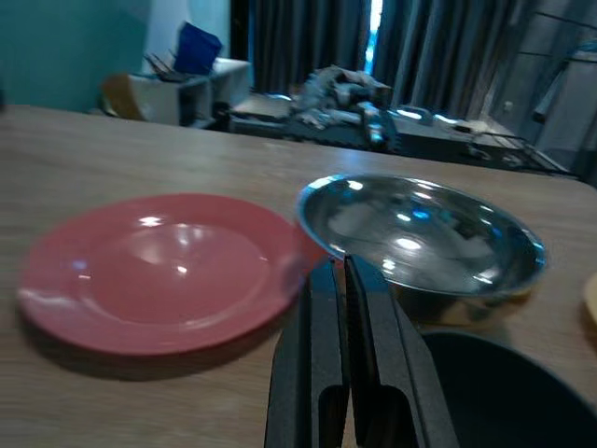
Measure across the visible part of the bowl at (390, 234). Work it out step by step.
True span ≈ 15.4 cm
Endpoints: (300, 194), (527, 295)
Apparent span = √((527 − 300)² + (295 − 194)²) = 248 px
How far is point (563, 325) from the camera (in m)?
0.28
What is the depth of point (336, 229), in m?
0.28
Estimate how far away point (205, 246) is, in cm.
32.5
